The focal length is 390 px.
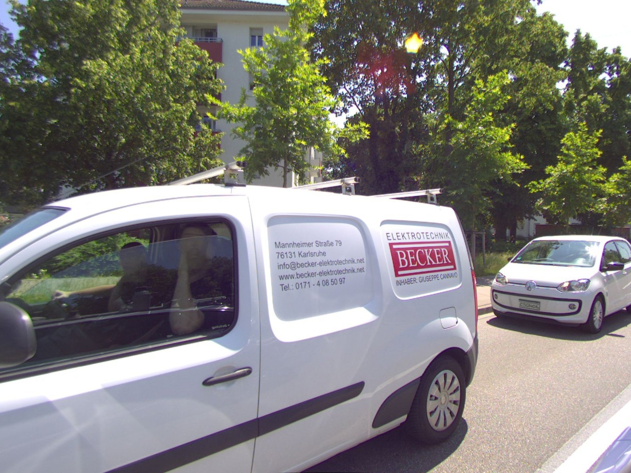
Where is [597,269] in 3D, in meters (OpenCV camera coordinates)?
(4.44, 0.49, 6.03)

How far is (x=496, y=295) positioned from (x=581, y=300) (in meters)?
1.30

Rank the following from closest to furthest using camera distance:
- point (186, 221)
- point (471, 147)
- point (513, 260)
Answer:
1. point (186, 221)
2. point (513, 260)
3. point (471, 147)

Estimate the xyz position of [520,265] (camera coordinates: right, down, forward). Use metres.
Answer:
(3.60, 0.48, 6.76)

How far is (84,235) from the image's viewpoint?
5.21 feet

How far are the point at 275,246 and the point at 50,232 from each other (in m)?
0.97

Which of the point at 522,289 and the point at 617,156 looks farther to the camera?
the point at 617,156

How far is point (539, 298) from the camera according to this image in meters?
6.12

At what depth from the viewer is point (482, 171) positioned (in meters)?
12.3

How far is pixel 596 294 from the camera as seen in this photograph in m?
5.75

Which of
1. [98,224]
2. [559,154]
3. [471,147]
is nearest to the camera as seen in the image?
[98,224]

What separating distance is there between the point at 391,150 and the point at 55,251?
50.5 ft

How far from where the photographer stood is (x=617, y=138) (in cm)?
3064

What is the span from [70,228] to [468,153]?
13339 millimetres

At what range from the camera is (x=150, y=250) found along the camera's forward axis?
1.66 m

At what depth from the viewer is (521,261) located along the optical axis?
6987 millimetres

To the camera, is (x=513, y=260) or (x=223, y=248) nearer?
(x=223, y=248)

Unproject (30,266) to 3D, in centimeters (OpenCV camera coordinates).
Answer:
(-101, 10, 142)

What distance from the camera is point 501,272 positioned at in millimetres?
6829

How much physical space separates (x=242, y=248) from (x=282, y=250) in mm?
222

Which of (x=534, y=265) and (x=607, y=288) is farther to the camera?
(x=534, y=265)

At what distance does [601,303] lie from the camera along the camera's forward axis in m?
5.85

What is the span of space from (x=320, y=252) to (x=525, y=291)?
5.30 m
